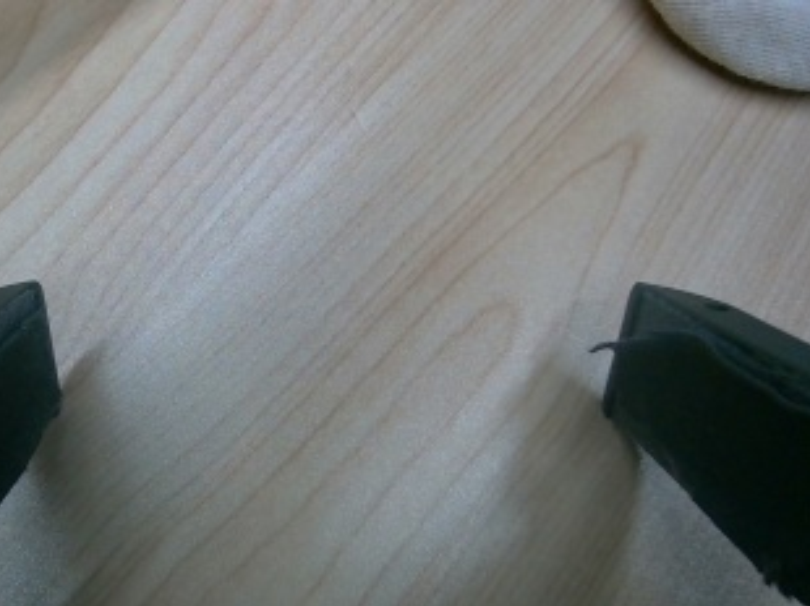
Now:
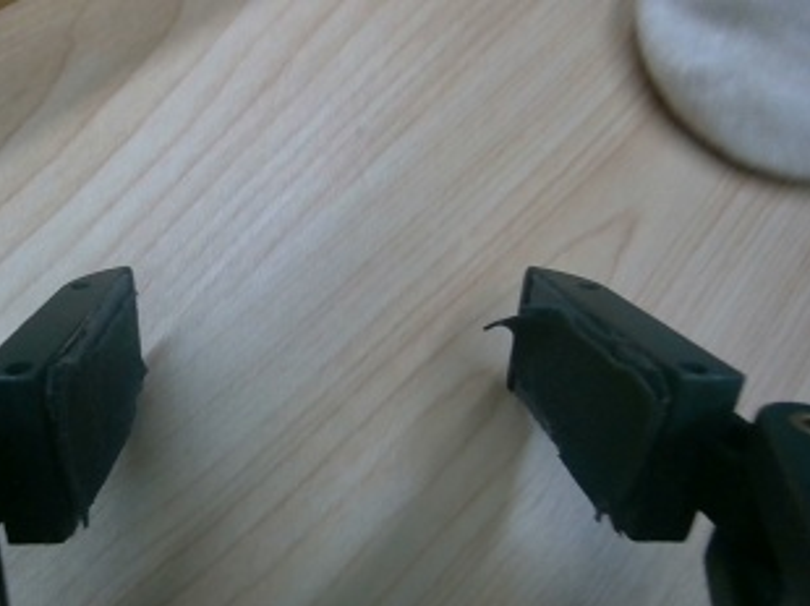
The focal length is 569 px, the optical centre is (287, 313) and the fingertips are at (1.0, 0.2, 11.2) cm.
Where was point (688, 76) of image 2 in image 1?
out of view
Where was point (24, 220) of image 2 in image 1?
[6, 184]
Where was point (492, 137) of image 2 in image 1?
[487, 69]
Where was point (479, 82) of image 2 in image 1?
[469, 15]
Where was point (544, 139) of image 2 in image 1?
[541, 69]
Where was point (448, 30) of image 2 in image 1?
out of view
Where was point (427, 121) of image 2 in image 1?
[418, 57]
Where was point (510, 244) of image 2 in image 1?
[514, 175]
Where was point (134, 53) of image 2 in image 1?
[109, 7]
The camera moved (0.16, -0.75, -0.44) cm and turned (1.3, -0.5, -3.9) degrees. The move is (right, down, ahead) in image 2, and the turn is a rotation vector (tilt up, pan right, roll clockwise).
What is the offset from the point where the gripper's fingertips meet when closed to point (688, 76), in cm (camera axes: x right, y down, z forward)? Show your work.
Same point in image 1: out of view, so can't triangulate
Depth ≈ 13.7 cm
Right of the camera ≈ 9.8 cm
Down from the camera ≈ -5.8 cm
From the fingertips = (right, down, depth) - fingertips = (9.8, -5.8, 13.7) - (1.0, 0.2, 11.2) = (8.8, -6.0, 2.5) cm
Would the fingertips close on that exact spot? no
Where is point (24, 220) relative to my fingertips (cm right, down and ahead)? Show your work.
Same point in image 1: (6, 184)
Lens distortion: small
Without the rotation = (6, 184) rotated by (-1.3, 0.5, 3.9) degrees = (22, 180)
Shift in y = 180 - 220 = -40 px
Pixels from centre = 180 - 313 = -133 px
Depth = (focal length · move down - pixels from centre · move ahead) / shift = (569 · (-0.75) - (-133) · (-0.44)) / (-40) = (-426.75 - 58.52) / (-40) = -485.27 / (-40) = 12.1 cm
Right of the camera = (x - centre x) · depth / focal length = (24 - 287) · 12.1 / 569 = -5.6 cm
Down from the camera = (y - centre y) · depth / focal length = (220 - 313) · 12.1 / 569 = -2.0 cm
From the fingertips = (right, down, depth) - fingertips = (-5.6, -2.0, 12.1) - (1.0, 0.2, 11.2) = (-6.6, -2.2, 0.9) cm
Would the fingertips close on that exact spot? no
